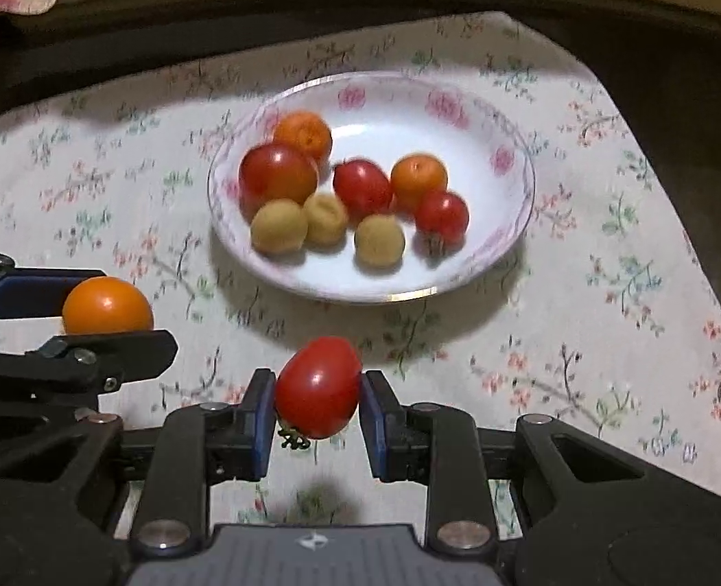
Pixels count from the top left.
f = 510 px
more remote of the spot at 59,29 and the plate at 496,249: spot at 59,29
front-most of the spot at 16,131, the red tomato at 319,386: red tomato at 319,386
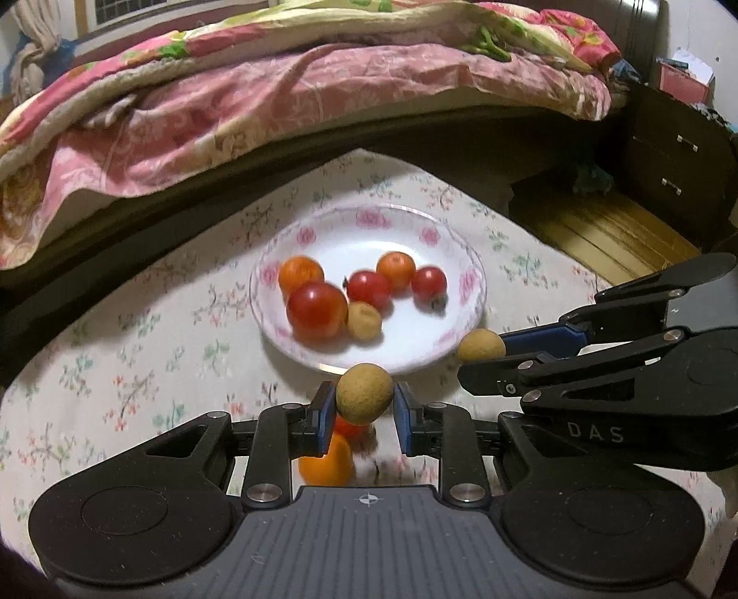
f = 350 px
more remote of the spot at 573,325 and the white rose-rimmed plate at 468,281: white rose-rimmed plate at 468,281
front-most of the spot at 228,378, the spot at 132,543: spot at 132,543
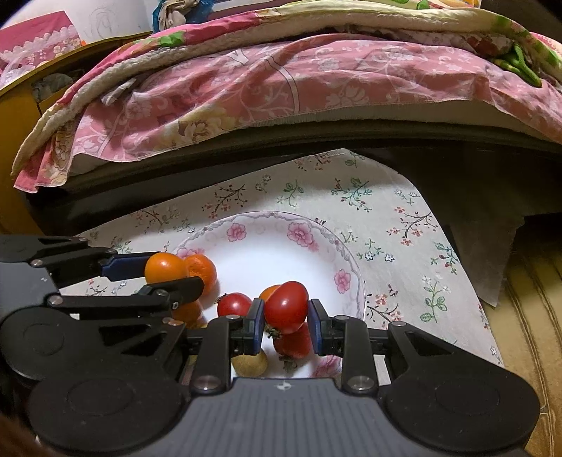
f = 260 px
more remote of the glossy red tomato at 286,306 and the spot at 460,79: spot at 460,79
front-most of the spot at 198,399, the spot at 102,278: spot at 198,399
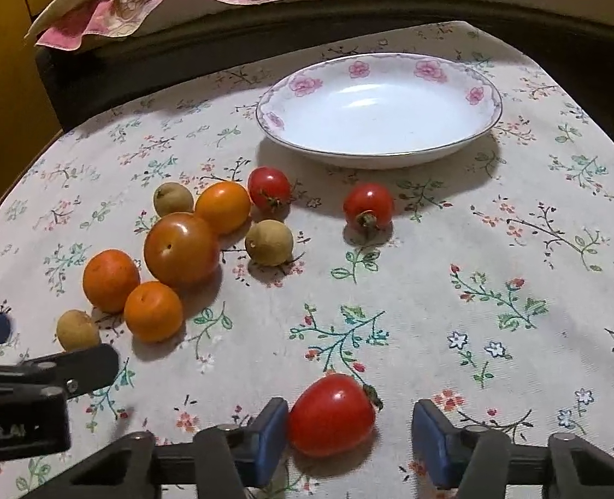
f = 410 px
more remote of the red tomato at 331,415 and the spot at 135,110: spot at 135,110
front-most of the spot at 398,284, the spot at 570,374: spot at 570,374
